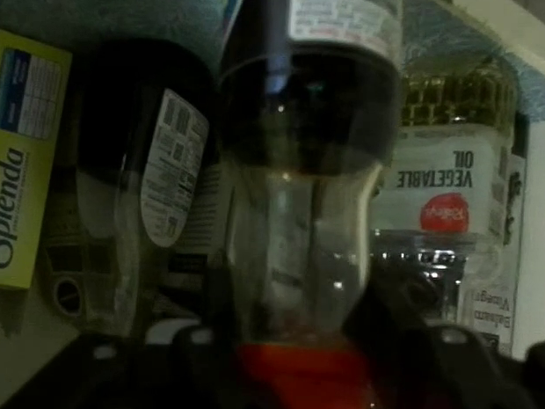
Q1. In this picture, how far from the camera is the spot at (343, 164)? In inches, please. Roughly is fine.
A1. Approx. 6 in.

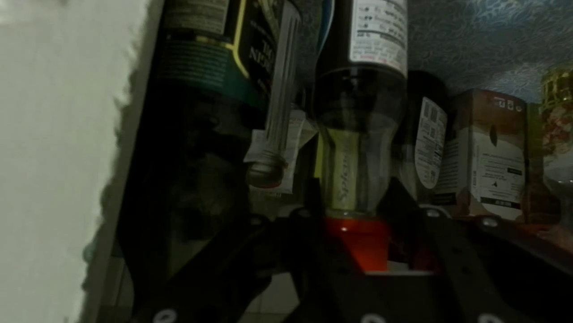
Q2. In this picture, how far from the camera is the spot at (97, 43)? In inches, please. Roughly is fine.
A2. Approx. 4 in.

